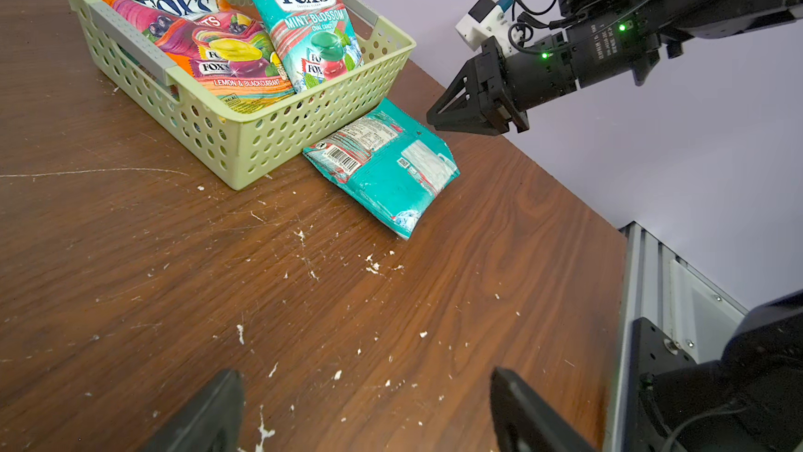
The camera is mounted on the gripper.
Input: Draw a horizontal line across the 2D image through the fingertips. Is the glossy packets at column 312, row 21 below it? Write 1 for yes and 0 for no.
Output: 0.
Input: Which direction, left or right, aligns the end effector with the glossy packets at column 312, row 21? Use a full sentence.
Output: From the hand's current position, the glossy packets at column 312, row 21 is to the left.
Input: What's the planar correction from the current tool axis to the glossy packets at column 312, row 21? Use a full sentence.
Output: In the gripper's own frame, pointing the fingers straight at the glossy packets at column 312, row 21 calls for a shift of 0.058m left and 0.096m up.
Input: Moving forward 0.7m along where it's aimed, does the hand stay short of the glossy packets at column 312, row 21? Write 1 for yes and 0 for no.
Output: 0
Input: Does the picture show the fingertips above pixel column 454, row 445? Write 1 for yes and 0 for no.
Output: 1.
